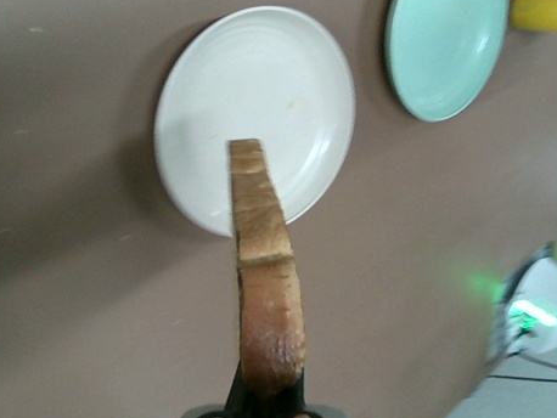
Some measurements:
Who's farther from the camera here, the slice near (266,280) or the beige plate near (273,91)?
the beige plate
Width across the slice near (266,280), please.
1.7 centimeters
